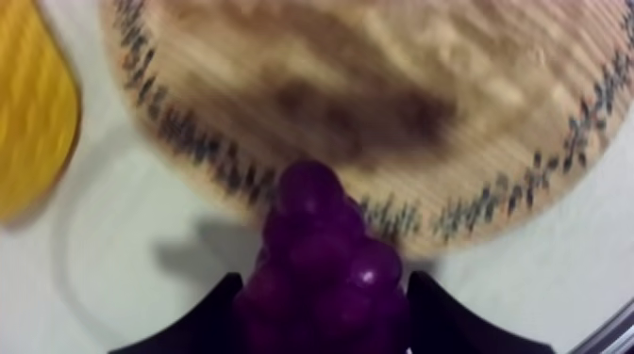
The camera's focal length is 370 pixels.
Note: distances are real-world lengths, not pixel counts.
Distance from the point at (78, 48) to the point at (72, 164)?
91 mm
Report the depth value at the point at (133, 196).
245 mm
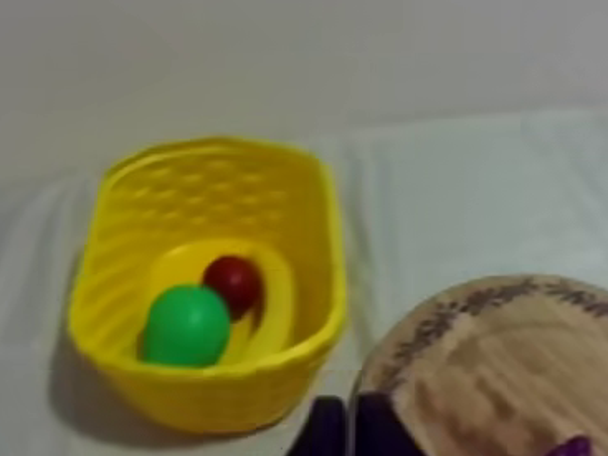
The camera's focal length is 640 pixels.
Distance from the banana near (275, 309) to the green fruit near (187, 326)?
94 mm
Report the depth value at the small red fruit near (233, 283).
546 mm
